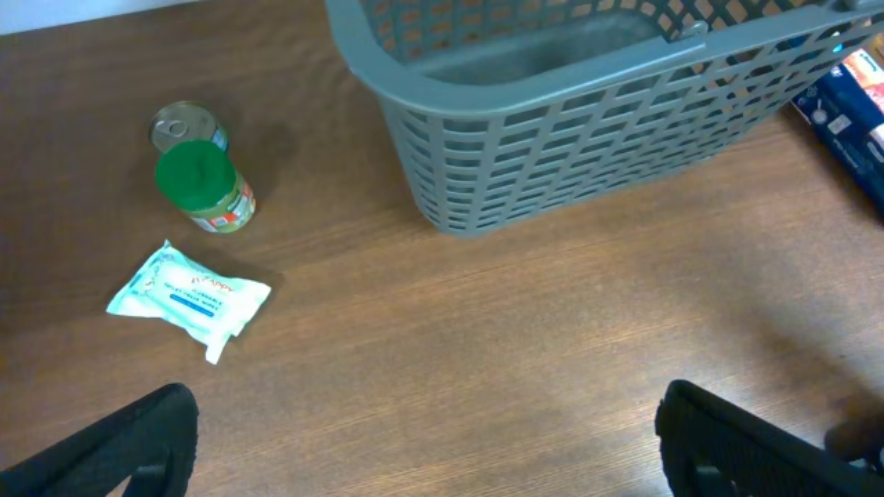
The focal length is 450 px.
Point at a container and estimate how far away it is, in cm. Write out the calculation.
Position in the image: (200, 181)
Endpoints: (182, 211), (230, 163)
Span in pixels = sqrt((230 - 182)^2 + (211 - 163)^2) = 68 px
True span: about 6.2 cm
Distance from the camera = focal length * true span / span in pixels = 450 * 6.2 / 68 = 41.0 cm
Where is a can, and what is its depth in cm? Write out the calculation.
Position in the image: (183, 123)
Endpoints: (149, 127), (221, 125)
Span in pixels = sqrt((221 - 149)^2 + (127 - 125)^2) = 72 px
True span: about 7.7 cm
Distance from the camera = focal length * true span / span in pixels = 450 * 7.7 / 72 = 48.1 cm
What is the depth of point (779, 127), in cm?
54.4
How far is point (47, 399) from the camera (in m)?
0.417
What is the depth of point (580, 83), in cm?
21.9
